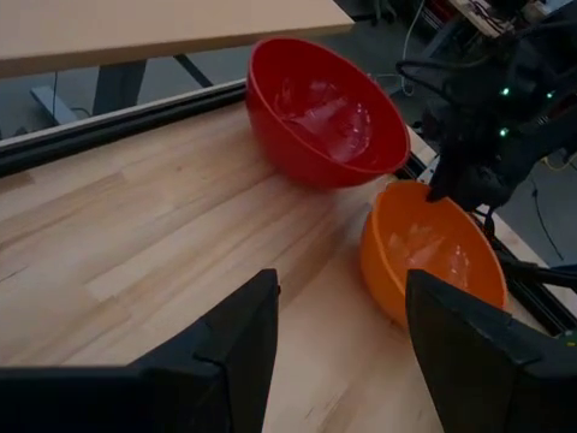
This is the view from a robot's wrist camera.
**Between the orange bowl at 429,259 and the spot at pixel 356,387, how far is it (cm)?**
Approximately 21.7 cm

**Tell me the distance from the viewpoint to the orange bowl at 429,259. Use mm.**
Approximately 548 mm

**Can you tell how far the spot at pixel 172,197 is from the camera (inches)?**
Approximately 18.2 in

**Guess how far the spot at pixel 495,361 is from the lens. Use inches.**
Approximately 2.4 in

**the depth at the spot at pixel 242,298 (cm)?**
Approximately 8.4 cm

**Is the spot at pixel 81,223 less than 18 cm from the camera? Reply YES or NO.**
NO

